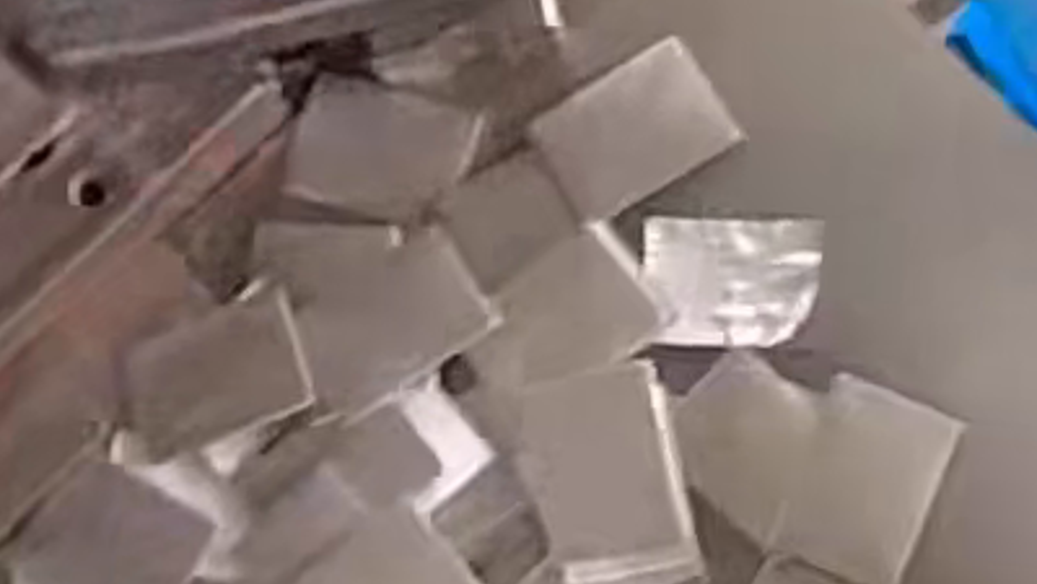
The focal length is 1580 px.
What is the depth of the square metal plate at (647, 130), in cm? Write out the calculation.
Endpoints: (552, 179), (713, 84)
Actual size ≈ 5.0 cm
Apparent size = √((713 − 552)² + (179 − 84)²) = 187 px
Depth = focal length × actual size ÷ apparent size = 1580 × 5.0 ÷ 187 = 42.2 cm
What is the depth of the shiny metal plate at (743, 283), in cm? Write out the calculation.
Endpoints: (641, 272), (822, 272)
Actual size ≈ 4.8 cm
Apparent size = 822 − 641 = 181 px
Depth = focal length × actual size ÷ apparent size = 1580 × 4.8 ÷ 181 = 41.9 cm
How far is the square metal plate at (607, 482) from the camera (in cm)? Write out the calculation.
Endpoints: (577, 377), (625, 568)
Actual size ≈ 5.1 cm
Apparent size = √((625 − 577)² + (568 − 377)²) = 197 px
Depth = focal length × actual size ÷ apparent size = 1580 × 5.1 ÷ 197 = 40.9 cm
